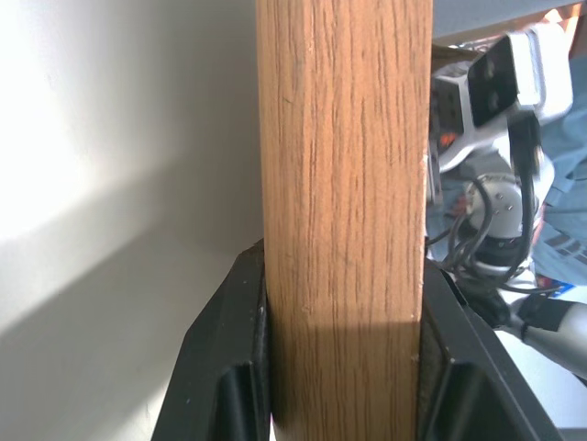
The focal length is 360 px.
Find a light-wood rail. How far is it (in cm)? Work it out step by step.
Position in the image: (344, 185)
Opposite edges: (264, 220), (424, 220)
Size in pixels = 424 - 264 = 160 px
True size ≈ 2.8 cm
Depth = focal length × true size / size in pixels = 360 × 2.8 / 160 = 6.3 cm
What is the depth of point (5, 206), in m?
0.084
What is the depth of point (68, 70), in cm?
9.6
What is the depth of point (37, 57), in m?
0.089
